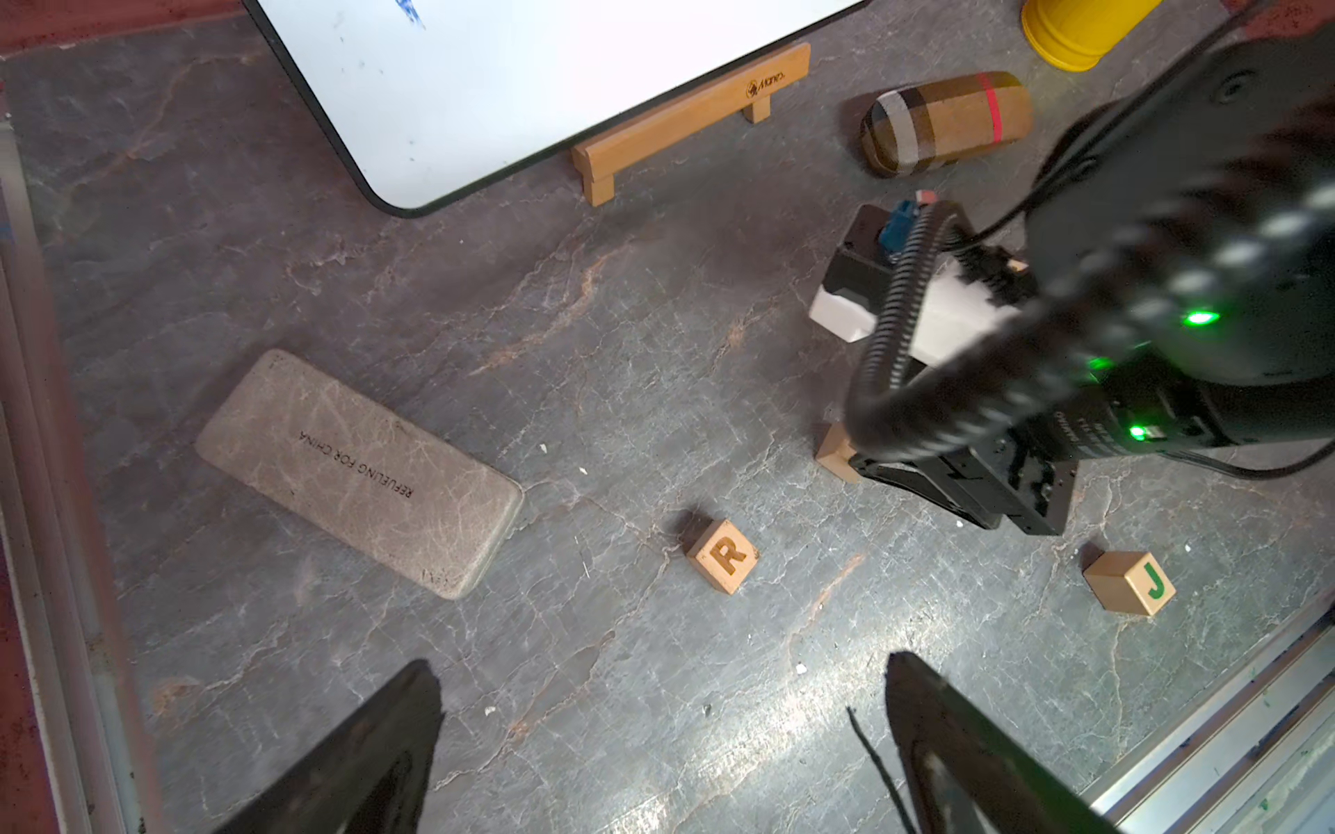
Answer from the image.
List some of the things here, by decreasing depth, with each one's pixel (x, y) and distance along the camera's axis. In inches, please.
1. brown cylindrical object: [907, 130], 14.9 in
2. wooden stand: [749, 89], 13.2 in
3. wooden letter cube: [836, 450], 12.6 in
4. wooden letter cube: [1130, 582], 12.6 in
5. wooden letter cube: [722, 555], 11.1 in
6. whiteboard: [424, 103], 9.7 in

